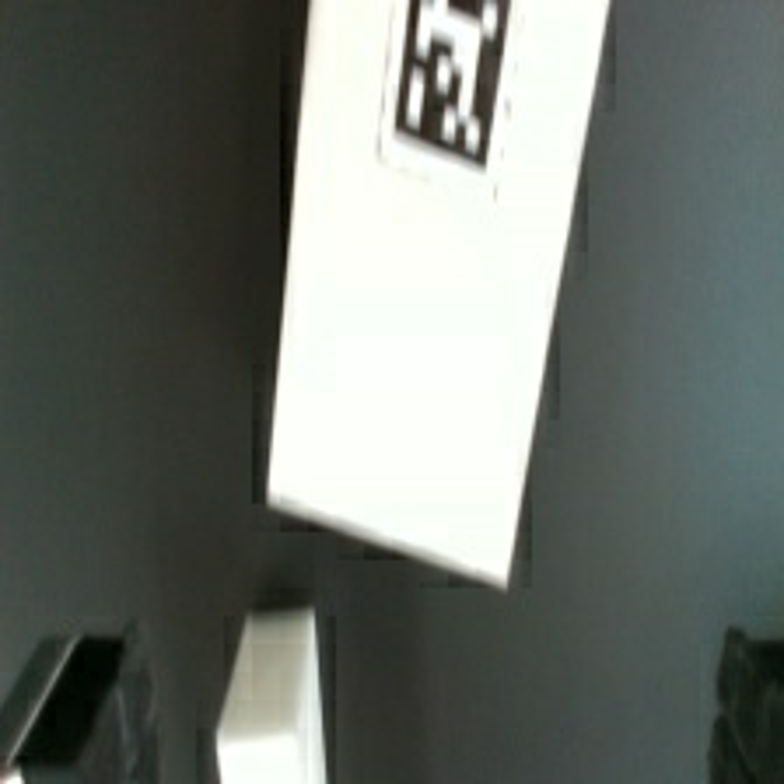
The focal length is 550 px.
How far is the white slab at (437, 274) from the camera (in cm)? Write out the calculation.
Real size ≈ 5.7 cm
Endpoints: (293, 250), (555, 294)
Size in the image = √((555 - 293)² + (294 - 250)²) = 266 px
Distance = focal length · real size / size in the image = 550 · 5.7 / 266 = 11.8 cm
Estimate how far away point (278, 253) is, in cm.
15.0
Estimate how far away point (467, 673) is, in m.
0.172
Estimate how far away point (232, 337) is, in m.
0.154
